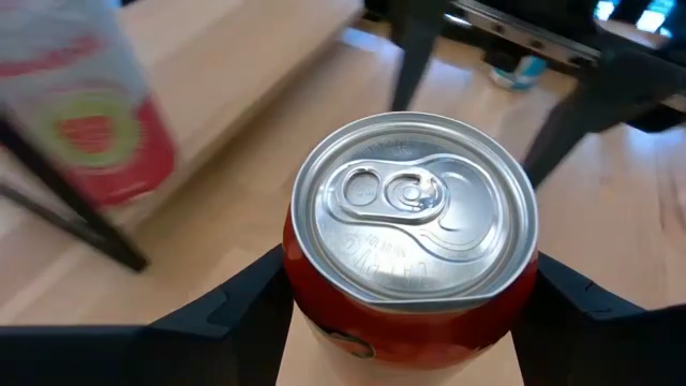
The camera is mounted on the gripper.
In the real scene, the surface at (488,243) and the surface at (321,248) are separated by 0.035 meters, point to point.
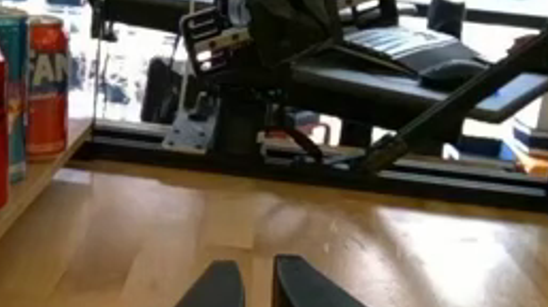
In the real scene, the surface at (154,273) and the surface at (33,60) are separated by 0.201 meters, point to point.
